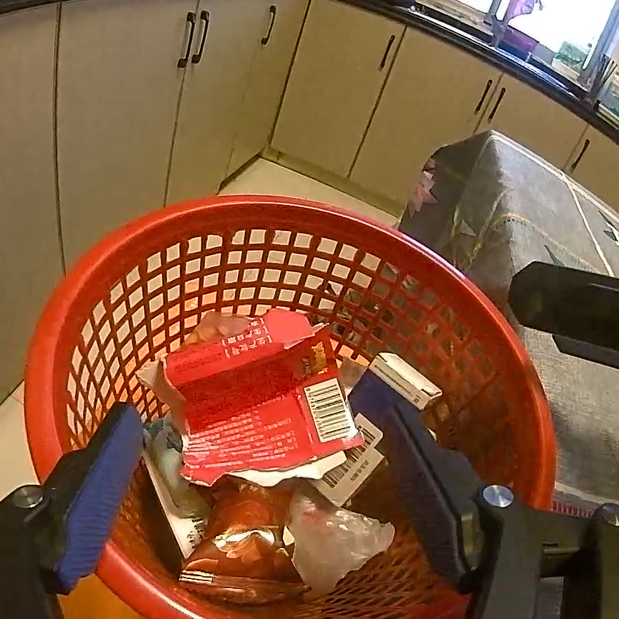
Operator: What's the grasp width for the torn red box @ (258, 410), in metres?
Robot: 0.078 metres.
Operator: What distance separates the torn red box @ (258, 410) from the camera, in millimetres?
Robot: 209 millimetres.
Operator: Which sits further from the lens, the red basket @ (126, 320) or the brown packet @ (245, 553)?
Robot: The red basket.
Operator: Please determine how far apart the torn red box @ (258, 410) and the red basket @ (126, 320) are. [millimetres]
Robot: 78 millimetres.
